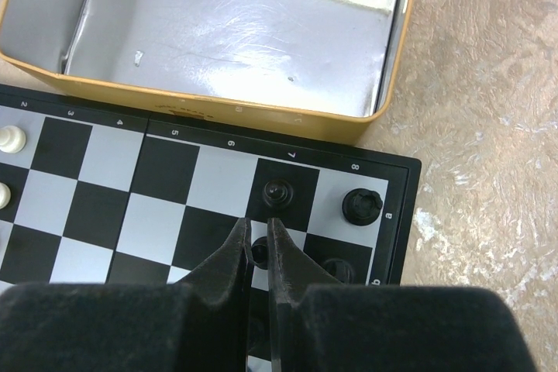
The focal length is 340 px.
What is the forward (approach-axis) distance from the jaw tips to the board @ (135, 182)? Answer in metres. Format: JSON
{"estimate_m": 0.034}

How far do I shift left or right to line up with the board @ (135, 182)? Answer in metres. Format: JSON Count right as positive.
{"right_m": -0.067}

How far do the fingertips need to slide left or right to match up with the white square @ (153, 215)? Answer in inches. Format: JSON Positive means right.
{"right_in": -2.2}

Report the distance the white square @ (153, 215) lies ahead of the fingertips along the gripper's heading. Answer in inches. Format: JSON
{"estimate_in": 0.7}

